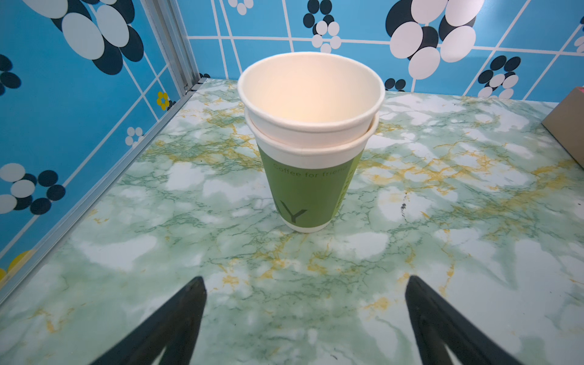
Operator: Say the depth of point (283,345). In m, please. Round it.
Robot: 0.14 meters
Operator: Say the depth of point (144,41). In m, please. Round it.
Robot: 0.33 meters
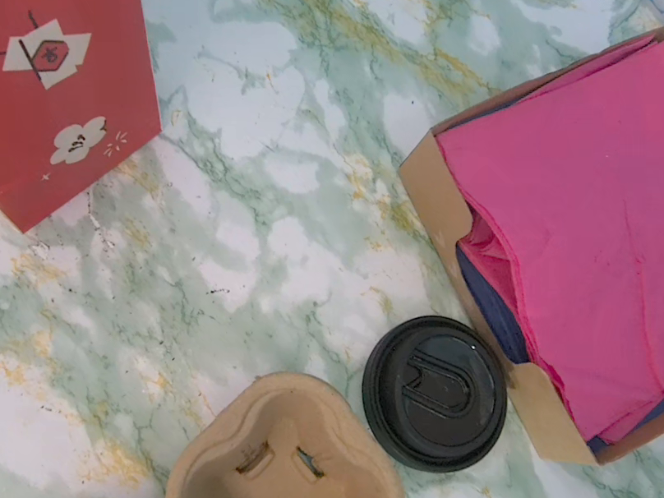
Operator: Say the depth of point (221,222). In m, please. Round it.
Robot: 0.36 meters
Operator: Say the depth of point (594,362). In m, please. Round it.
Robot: 0.35 meters
